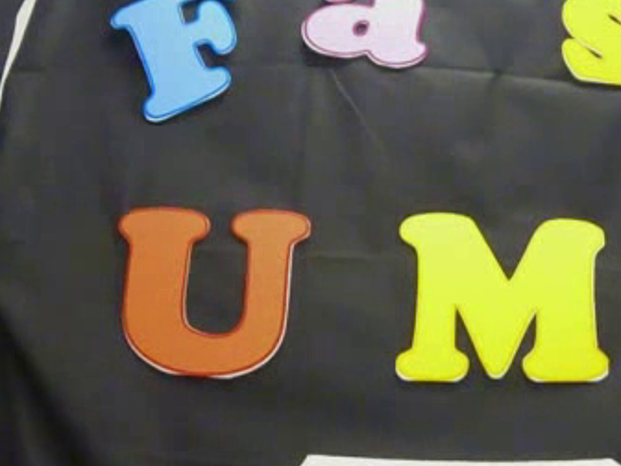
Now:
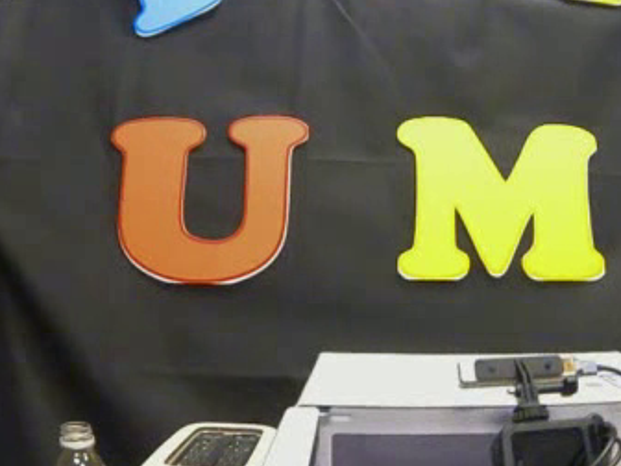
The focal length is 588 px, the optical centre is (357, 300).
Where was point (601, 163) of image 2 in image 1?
[609, 259]
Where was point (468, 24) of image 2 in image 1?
[475, 112]
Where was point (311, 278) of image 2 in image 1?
[309, 375]
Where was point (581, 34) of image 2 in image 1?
[591, 119]
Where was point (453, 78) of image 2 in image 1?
[459, 170]
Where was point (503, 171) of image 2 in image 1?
[507, 269]
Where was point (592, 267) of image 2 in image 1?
[595, 367]
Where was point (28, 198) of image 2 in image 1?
[37, 279]
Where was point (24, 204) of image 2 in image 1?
[33, 285]
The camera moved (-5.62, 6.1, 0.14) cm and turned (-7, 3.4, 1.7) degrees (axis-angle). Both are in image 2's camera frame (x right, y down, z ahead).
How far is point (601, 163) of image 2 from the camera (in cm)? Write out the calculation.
In image 1: (609, 259)
Lens distortion: too large to triangulate
Estimated depth: about 92.9 cm
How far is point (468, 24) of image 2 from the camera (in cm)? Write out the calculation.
In image 1: (475, 112)
Lens distortion: too large to triangulate
Estimated depth: about 90.5 cm
